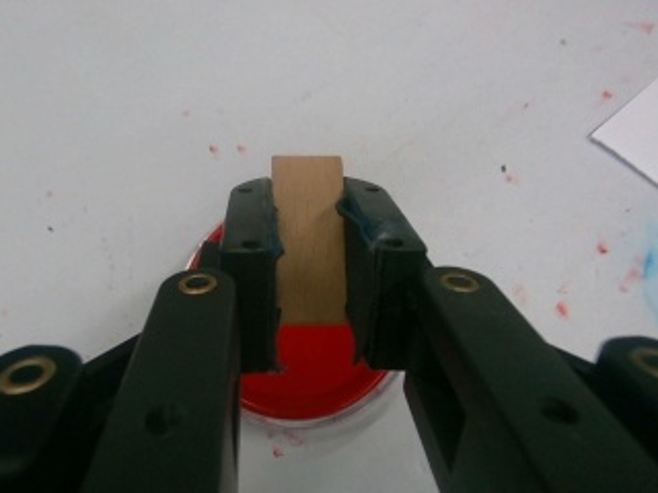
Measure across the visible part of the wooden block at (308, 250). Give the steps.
Real size ≈ 4.1 cm
Edges: (306, 156), (311, 322)
Size in the image = √((311 − 306)² + (322 − 156)²) = 166 px
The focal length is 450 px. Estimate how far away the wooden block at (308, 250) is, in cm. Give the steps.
Depth = focal length × real size / size in the image = 450 × 4.1 / 166 = 11.1 cm
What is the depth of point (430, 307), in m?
0.075
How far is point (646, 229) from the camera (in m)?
0.164
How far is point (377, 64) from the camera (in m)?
0.202
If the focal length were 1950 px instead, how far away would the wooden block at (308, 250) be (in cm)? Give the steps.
Depth = focal length × real size / size in the image = 1950 × 4.1 / 166 = 48.2 cm
